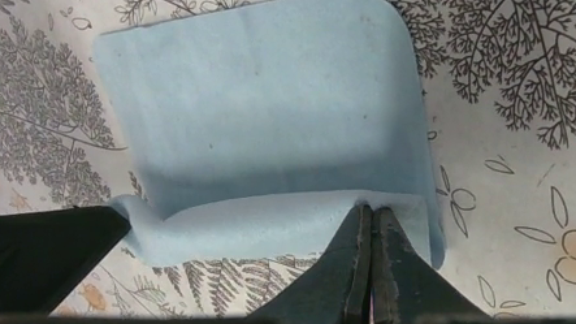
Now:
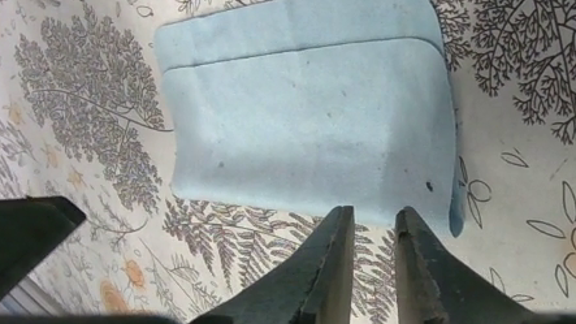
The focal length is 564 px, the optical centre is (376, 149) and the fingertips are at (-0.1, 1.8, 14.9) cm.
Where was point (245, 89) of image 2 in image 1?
[201, 104]
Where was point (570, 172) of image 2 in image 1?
[558, 177]
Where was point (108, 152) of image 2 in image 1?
[54, 174]
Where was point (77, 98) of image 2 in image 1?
[12, 118]
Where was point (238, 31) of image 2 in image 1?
[189, 43]
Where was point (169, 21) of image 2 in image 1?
[108, 31]
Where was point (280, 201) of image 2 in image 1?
[249, 219]
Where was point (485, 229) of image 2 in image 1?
[471, 238]
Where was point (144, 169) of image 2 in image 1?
[96, 190]
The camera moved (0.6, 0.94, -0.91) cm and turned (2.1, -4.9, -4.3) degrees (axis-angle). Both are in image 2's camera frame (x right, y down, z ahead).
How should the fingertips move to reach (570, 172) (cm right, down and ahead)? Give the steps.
In image 1: (558, 177)
Lens distortion: small
Corrected for the turn = (558, 177) rotated by (-2.1, 4.9, 4.3) degrees = (610, 215)
Shift in y = 215 - 172 = 43 px
Pixels from centre = 215 - 149 = 66 px
Depth = (focal length * move down - pixels from centre * move ahead) / shift = (564 * 0.94 - 66 * (-0.91)) / 43 = (530.16 - (-60.06)) / 43 = 590.22 / 43 = 13.7 cm
Right of the camera = (x - centre x) * depth / focal length = (570 - 376) * 13.7 / 564 = 4.7 cm
Down from the camera = (y - centre y) * depth / focal length = (172 - 149) * 13.7 / 564 = 0.6 cm
From the fingertips = (right, down, depth) - fingertips = (4.7, 0.6, 13.7) - (-0.1, 1.8, 14.9) = (4.8, -1.2, -1.2) cm
Would closing now pinch that exact spot? maybe
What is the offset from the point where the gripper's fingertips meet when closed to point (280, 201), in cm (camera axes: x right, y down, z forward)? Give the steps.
In image 1: (249, 219)
Lens distortion: small
Corrected for the turn = (249, 219) rotated by (-2.1, 4.9, 4.3) degrees = (293, 231)
Shift in y = 231 - 201 = 30 px
Pixels from centre = 231 - 149 = 82 px
Depth = (focal length * move down - pixels from centre * move ahead) / shift = (564 * 0.94 - 82 * (-0.91)) / 30 = (530.16 - (-74.62)) / 30 = 604.78 / 30 = 20.2 cm
Right of the camera = (x - centre x) * depth / focal length = (280 - 376) * 20.2 / 564 = -3.4 cm
Down from the camera = (y - centre y) * depth / focal length = (201 - 149) * 20.2 / 564 = 1.9 cm
From the fingertips = (right, down, depth) - fingertips = (-3.4, 1.9, 20.2) - (-0.1, 1.8, 14.9) = (-3.3, 0.1, 5.3) cm
Would closing now pinch that exact spot? no
